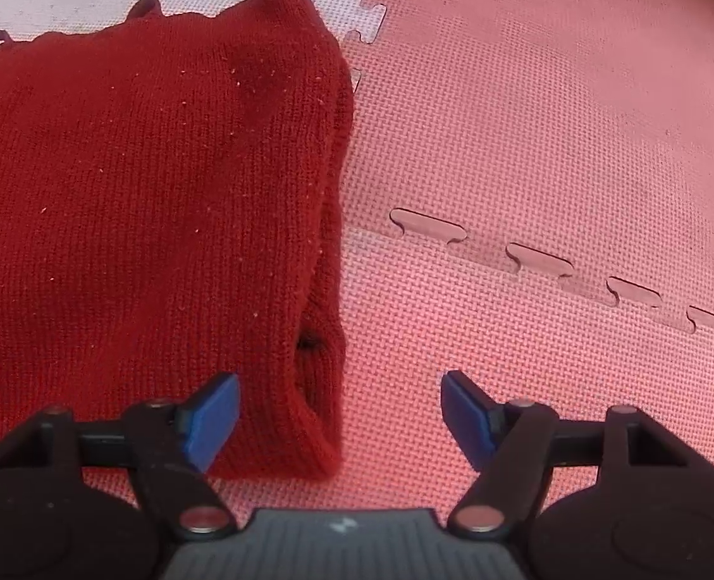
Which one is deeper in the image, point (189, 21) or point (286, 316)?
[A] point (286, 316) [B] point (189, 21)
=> B
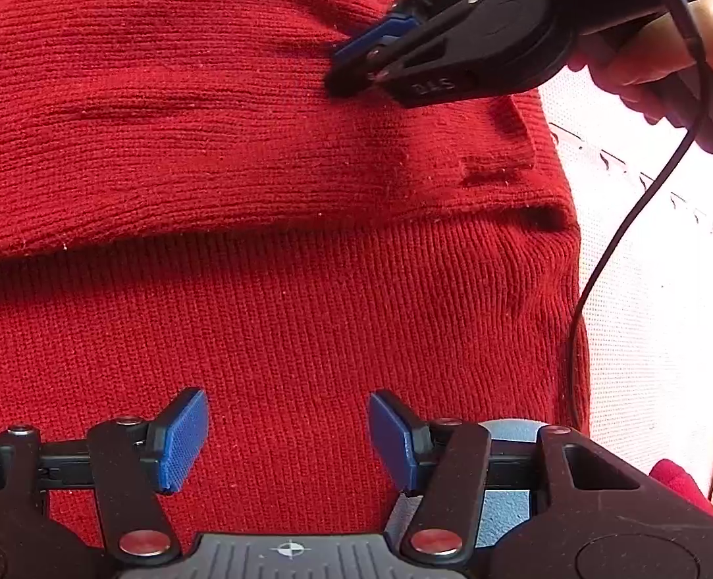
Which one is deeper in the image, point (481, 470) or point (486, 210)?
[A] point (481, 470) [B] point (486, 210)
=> B
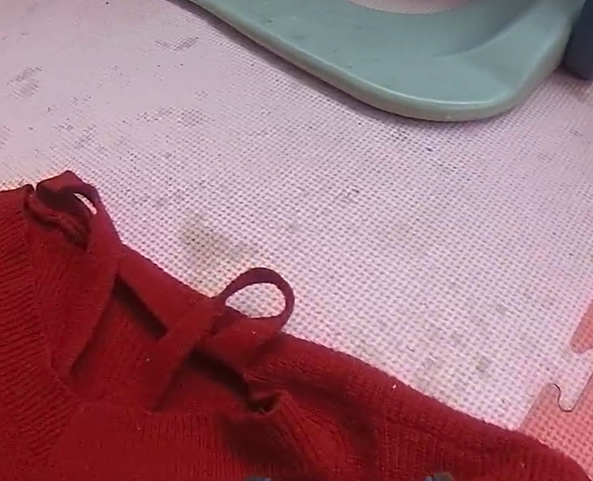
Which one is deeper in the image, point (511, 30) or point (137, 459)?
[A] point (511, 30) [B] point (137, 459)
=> A
